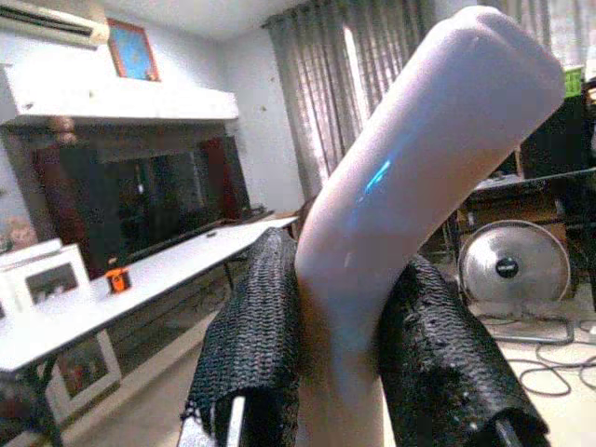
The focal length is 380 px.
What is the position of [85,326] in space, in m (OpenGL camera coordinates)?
(-0.585, -0.294, -1.039)

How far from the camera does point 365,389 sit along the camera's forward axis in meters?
0.080

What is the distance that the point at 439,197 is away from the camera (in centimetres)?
6.7

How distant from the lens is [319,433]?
0.085 metres

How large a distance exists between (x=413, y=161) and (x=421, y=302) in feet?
0.083

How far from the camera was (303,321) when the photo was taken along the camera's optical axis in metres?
0.074

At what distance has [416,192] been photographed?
0.066m

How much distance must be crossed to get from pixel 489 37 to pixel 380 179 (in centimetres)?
2.9

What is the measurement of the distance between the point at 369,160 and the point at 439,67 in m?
0.019

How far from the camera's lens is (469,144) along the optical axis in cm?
6.4

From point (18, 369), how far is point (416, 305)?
44.07 inches

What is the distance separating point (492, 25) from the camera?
6.2 cm

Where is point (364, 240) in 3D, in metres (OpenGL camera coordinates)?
(0.012, -0.004, -0.067)

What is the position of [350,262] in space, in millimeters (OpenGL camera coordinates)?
(10, -8, -68)

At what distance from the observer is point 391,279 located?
0.231ft

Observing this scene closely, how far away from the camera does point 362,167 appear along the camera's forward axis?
67 mm

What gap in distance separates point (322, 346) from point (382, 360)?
12mm
